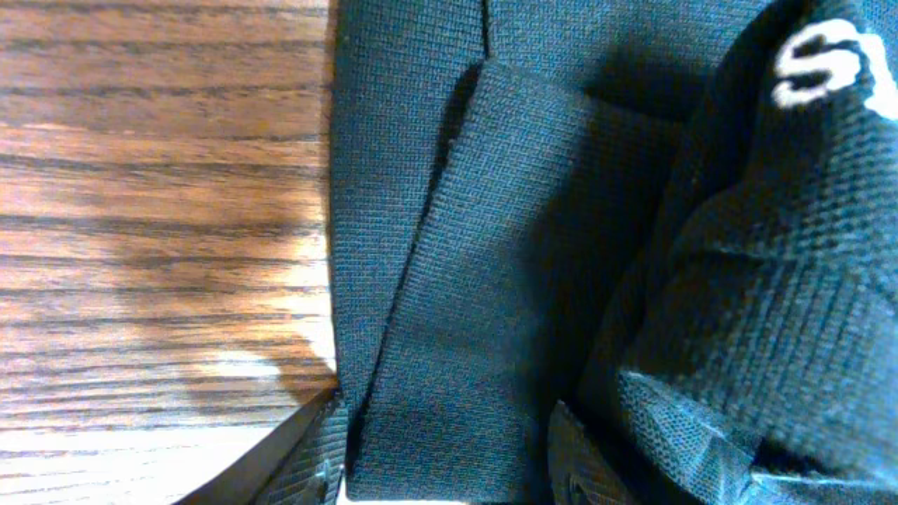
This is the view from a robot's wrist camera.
Operator: In 3D, how far are the fingertips from the cloth near column 612, row 215? I need it in mm. Just the number.
Robot: 52
